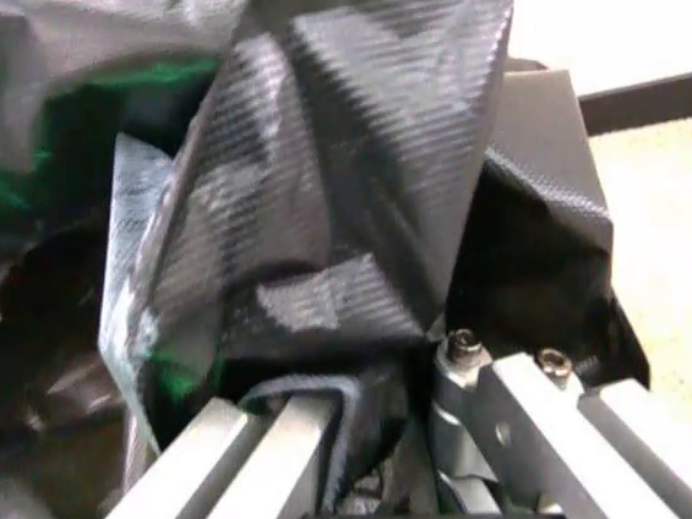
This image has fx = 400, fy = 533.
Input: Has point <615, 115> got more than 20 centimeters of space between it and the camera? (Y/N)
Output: Y.
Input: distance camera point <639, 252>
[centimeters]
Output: Approximately 45.4 centimeters.
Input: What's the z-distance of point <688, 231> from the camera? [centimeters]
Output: Depth: 45.8 centimeters.
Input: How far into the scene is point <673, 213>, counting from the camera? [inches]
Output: Approximately 18.8 inches.
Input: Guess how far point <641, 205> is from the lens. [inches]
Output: Roughly 19.5 inches from the viewpoint.
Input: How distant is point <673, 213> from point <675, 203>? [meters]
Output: I get 0.015 meters.
